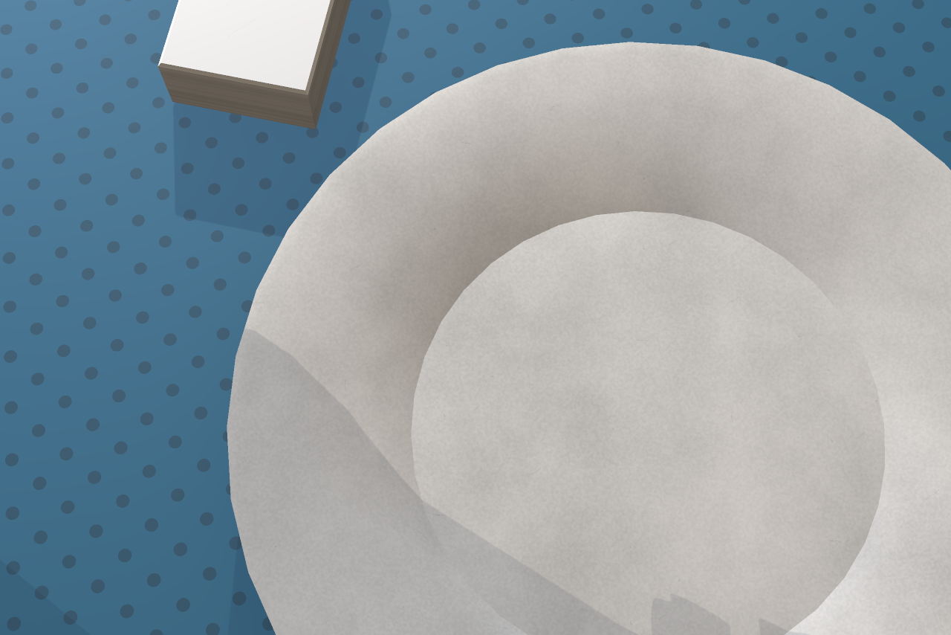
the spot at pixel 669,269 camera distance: 403 millimeters
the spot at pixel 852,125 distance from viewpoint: 406 millimeters
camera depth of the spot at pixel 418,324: 396 millimeters
